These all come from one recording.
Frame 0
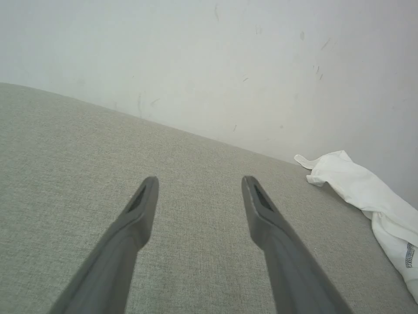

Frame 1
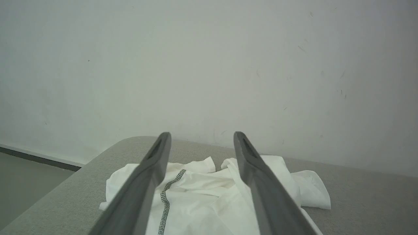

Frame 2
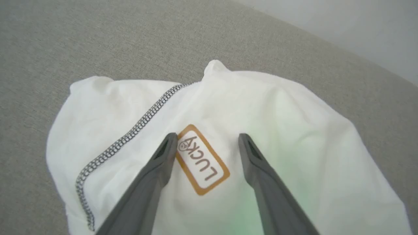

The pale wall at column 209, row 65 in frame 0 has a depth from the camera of 0.501 m.
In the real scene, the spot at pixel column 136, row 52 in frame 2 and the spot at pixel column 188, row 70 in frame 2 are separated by 0.068 m, point to point.
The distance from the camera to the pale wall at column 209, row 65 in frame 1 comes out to 0.551 m.
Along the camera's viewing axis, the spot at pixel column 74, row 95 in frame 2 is 0.132 m out.
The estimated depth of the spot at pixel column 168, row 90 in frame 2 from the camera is 0.135 m.
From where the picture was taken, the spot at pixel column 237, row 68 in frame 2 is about 0.210 m away.
